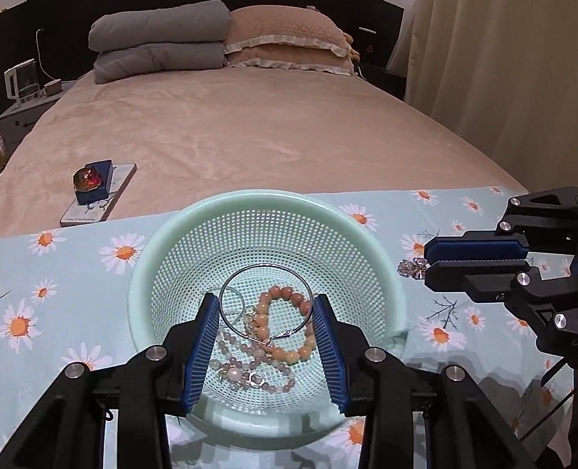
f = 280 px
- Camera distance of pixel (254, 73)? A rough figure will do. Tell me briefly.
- The camera's distance to pixel (254, 73) comes out to 41 inches.
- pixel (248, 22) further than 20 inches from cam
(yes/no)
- yes
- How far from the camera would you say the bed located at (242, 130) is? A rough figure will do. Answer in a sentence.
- Looking through the camera, the bed located at (242, 130) is about 22 inches away.
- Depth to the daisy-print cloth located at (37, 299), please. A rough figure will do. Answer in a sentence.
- In camera coordinates, the daisy-print cloth located at (37, 299) has a depth of 8 inches.
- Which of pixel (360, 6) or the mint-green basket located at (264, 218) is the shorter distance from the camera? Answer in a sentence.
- Between pixel (360, 6) and the mint-green basket located at (264, 218), the one closer to the camera is the mint-green basket located at (264, 218).
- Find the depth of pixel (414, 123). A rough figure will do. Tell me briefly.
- The distance between the lens and pixel (414, 123) is 33 inches.
